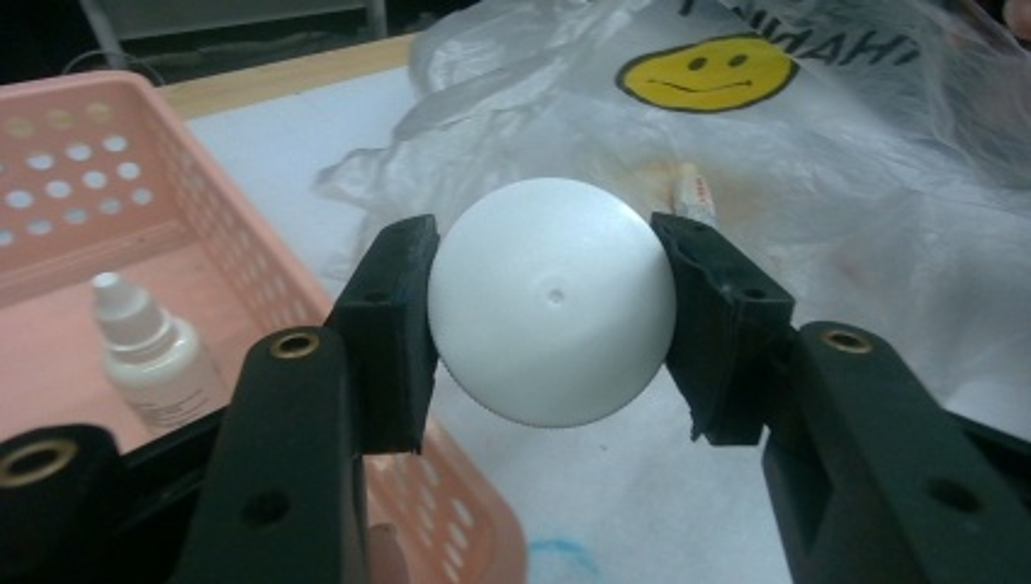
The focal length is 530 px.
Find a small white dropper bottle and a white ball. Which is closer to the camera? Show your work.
Small white dropper bottle: at (159, 366), depth ≈ 17.7 cm
White ball: at (553, 300), depth ≈ 7.6 cm
Comparison: 7.6 < 17.7
Closer: white ball
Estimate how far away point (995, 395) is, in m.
0.27
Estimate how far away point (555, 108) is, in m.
0.42
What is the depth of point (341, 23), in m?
1.75
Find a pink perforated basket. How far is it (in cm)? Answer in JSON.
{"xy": [122, 203], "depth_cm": 27.4}
